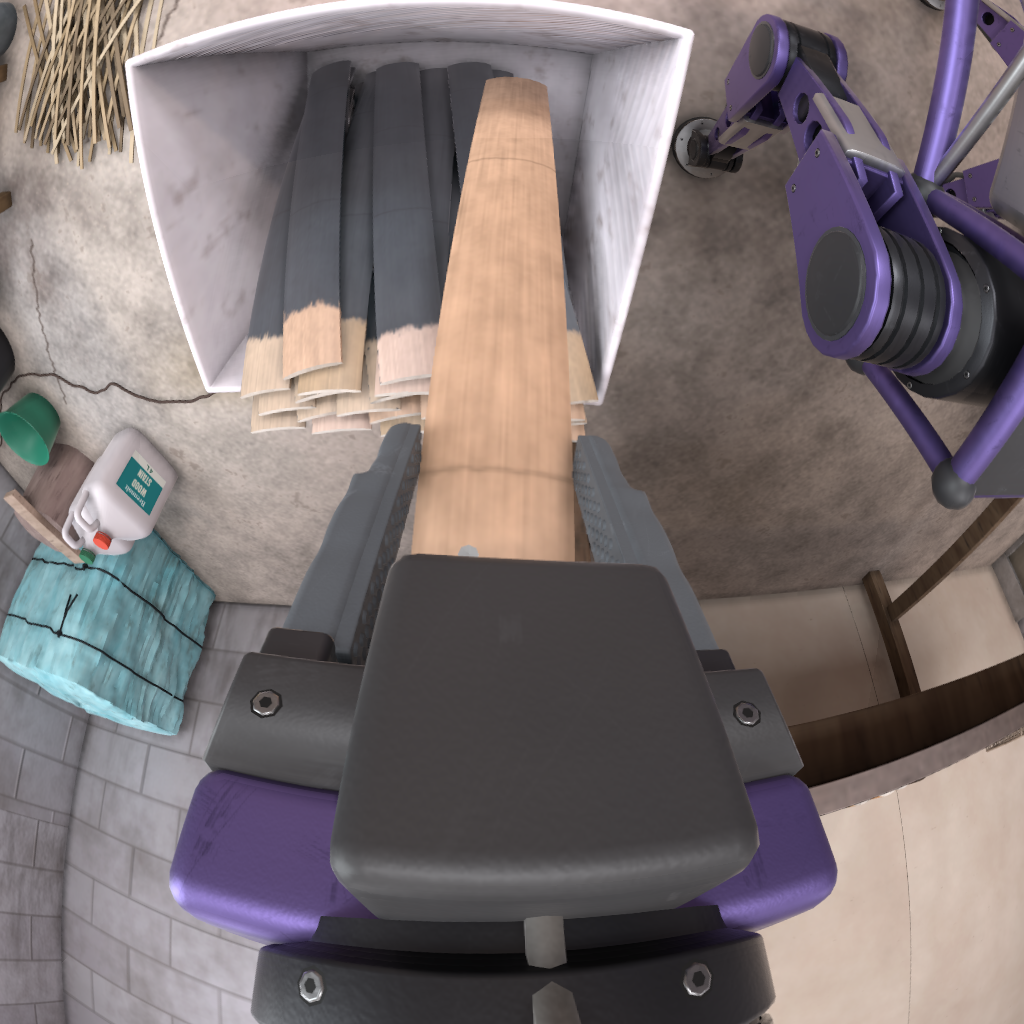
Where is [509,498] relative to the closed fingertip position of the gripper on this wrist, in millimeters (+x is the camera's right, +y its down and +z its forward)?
(4, 17, -11)

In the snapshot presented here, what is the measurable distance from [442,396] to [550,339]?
0.169 ft

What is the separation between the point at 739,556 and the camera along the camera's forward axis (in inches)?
51.82

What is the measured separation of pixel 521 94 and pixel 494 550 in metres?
0.368

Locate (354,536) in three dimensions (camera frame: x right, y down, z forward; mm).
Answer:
(-35, 5, 103)

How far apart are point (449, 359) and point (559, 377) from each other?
0.043 meters

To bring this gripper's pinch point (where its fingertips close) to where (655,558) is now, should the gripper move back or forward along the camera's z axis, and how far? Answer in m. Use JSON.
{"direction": "back", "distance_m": 0.061}

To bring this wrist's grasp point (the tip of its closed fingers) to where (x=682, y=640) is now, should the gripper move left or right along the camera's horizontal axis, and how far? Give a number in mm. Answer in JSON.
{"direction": "right", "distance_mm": 21}

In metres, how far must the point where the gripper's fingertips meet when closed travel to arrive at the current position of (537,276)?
0.090

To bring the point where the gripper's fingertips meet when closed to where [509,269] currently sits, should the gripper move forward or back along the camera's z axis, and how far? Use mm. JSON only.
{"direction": "forward", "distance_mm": 27}

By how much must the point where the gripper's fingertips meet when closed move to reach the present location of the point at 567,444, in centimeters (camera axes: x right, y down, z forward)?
(2.5, -0.3, 0.4)

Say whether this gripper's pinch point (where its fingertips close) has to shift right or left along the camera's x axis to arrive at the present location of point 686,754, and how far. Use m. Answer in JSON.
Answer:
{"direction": "right", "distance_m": 0.018}

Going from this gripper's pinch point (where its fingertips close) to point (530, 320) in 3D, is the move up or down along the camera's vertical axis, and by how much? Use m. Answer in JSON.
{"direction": "up", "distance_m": 0.057}

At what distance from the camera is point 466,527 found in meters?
0.152

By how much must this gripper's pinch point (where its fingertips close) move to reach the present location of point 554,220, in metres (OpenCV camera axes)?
(0.027, -0.131, 0.051)

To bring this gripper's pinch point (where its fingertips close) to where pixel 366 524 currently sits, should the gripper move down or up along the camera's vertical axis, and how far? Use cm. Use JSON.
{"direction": "down", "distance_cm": 2.5}

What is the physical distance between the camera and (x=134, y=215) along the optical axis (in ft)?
1.650

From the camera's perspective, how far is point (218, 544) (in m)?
1.260

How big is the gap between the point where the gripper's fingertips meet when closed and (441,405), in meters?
0.027

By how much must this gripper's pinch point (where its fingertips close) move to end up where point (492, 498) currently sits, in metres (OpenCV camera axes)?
(-0.001, 0.017, -0.012)
